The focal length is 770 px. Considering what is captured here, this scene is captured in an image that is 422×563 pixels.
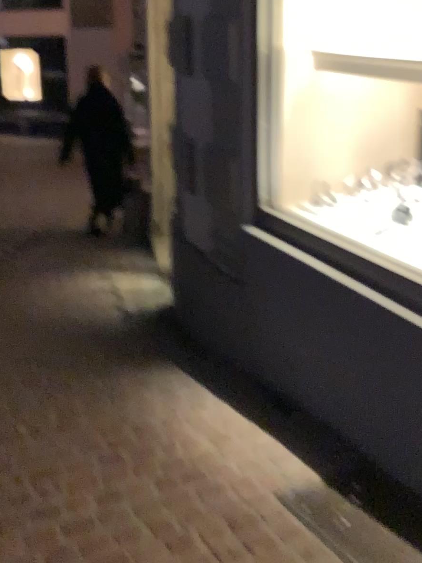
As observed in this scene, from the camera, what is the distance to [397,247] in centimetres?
250

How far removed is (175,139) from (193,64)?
1.43 feet

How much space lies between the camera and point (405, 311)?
2.24 metres

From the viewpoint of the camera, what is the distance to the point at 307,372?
2.78 meters

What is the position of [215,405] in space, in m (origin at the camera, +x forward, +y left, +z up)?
(2.95, -0.01, -0.46)

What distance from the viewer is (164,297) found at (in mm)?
4392

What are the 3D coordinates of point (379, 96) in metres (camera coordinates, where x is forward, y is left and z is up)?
(3.25, -0.72, 0.79)

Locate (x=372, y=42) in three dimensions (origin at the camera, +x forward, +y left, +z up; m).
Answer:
(3.07, -0.66, 0.96)

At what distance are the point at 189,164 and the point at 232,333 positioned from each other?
0.79m

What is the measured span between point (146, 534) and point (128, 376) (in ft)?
3.78

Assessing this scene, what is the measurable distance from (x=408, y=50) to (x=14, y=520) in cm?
213

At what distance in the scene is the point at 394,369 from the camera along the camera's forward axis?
7.59 ft

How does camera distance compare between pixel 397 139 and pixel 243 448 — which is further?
pixel 397 139

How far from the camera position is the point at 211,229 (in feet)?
11.0

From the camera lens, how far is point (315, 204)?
309 cm

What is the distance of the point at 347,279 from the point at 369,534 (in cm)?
77

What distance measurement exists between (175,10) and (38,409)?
1.73 metres

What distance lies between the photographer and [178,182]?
11.8 ft

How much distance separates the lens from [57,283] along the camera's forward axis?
4684 millimetres
